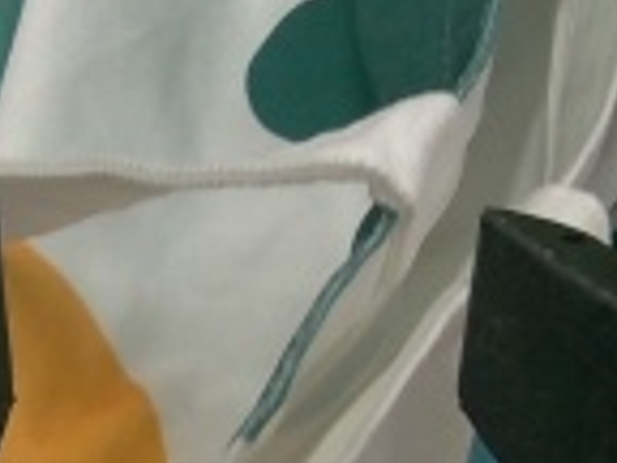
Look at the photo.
What's the as-the-crow-flies distance from the point at (567, 237) to the point at (96, 195)? In mm, please. Looks like 97 mm.
If you measured from the camera, would the point at (44, 199) or the point at (272, 15) be closer? The point at (44, 199) is the nearer one.
Which is closer to where the photo was taken from, the point at (533, 289) or the point at (96, 195)? That would be the point at (533, 289).
At what distance from the camera does the point at (537, 400) appear? In mm, please. About 99 mm.
